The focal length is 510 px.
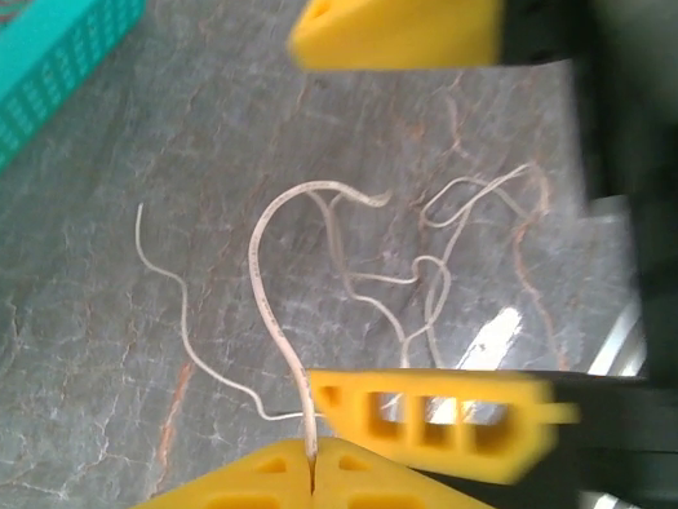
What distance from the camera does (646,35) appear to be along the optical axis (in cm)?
10.9

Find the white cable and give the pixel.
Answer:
(258,286)

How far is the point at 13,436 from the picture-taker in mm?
235

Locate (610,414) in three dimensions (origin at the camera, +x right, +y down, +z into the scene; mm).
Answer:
(46, 27, 87)

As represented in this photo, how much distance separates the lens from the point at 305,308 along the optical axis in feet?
0.912

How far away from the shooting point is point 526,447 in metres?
0.094

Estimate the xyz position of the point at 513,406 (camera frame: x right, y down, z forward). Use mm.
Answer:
(33, 29, 97)

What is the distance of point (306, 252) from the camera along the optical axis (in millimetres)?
284

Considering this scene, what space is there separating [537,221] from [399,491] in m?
0.275

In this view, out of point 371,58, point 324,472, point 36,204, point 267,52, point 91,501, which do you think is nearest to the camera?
point 324,472

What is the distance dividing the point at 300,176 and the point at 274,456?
225mm

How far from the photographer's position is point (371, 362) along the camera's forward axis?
0.280 metres

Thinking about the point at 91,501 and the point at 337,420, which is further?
the point at 91,501

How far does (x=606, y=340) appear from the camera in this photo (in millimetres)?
311

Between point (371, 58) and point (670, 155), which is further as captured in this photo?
point (371, 58)

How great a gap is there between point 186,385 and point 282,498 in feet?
0.672

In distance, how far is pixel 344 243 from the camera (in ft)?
0.949

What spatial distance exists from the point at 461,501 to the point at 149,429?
22.1cm
